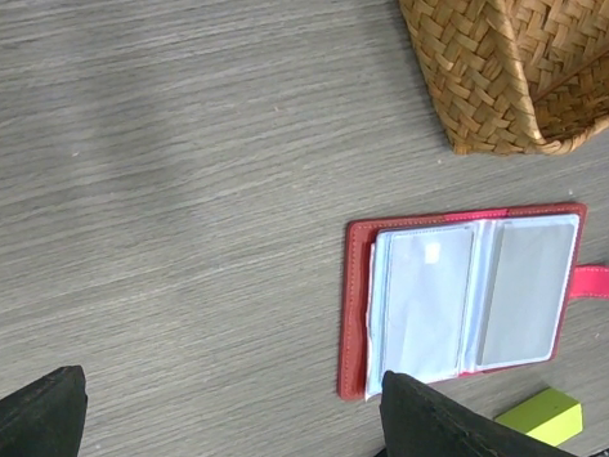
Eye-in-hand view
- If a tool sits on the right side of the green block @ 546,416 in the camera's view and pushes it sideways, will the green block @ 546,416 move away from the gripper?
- No.
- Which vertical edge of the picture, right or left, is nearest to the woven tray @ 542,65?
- Right.
